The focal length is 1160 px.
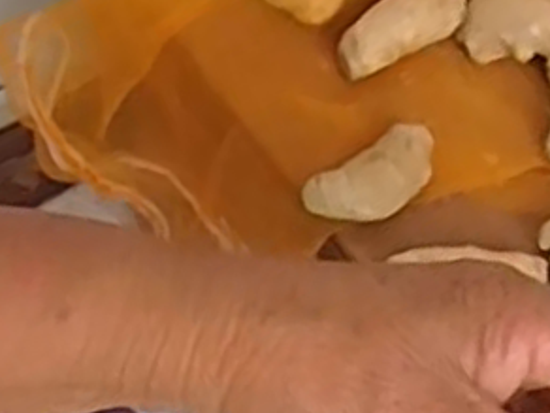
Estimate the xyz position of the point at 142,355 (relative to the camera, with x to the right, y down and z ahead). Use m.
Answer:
(-0.033, 0.037, 0.287)

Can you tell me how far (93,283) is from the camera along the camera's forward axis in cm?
29.2

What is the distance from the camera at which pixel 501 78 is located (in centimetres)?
52.8

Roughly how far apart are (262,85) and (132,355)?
0.26m

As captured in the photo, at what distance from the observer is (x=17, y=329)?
0.959ft

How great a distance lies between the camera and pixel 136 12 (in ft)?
1.75

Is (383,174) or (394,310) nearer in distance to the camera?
(394,310)

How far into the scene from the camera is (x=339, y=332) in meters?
0.28

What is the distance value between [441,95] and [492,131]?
0.03 meters

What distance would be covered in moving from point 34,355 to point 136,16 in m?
0.27

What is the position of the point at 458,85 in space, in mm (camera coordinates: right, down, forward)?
(82, -53, 526)

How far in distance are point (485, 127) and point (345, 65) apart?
0.221ft

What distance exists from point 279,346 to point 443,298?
42 mm

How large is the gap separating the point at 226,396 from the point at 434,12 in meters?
0.28

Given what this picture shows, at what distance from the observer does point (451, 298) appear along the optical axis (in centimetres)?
28.3

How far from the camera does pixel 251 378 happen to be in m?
0.28

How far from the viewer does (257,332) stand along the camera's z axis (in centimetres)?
27.8

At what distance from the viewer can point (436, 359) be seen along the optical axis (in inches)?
10.91

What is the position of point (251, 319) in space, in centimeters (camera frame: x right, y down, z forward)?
(-0.6, 2.7, 28.0)
